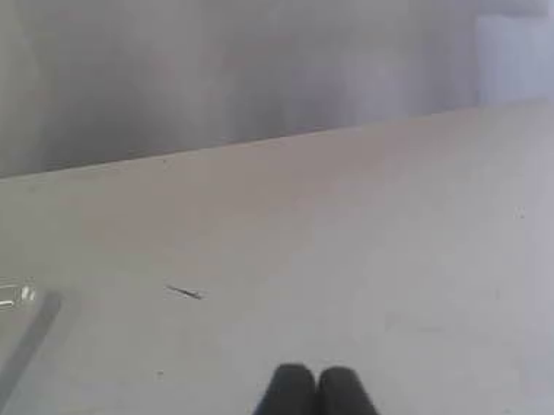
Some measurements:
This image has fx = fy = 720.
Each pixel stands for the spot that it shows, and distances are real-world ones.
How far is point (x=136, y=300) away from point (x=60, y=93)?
34.9 cm
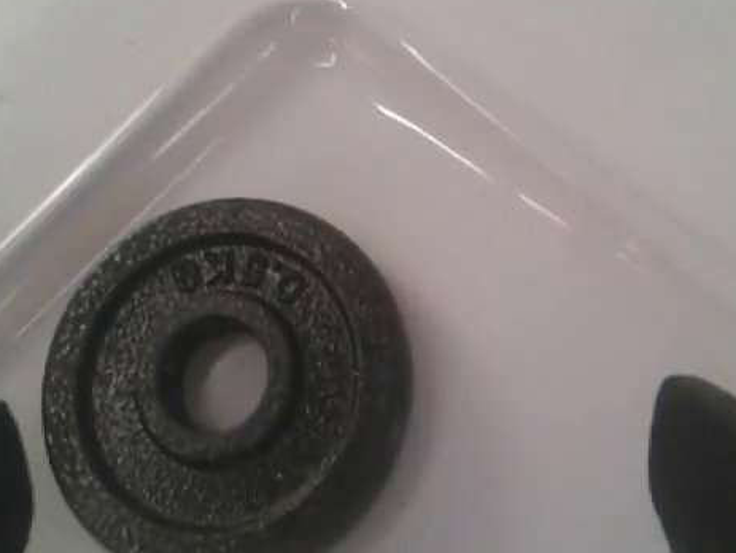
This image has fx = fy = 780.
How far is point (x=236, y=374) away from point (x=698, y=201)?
12.2 cm
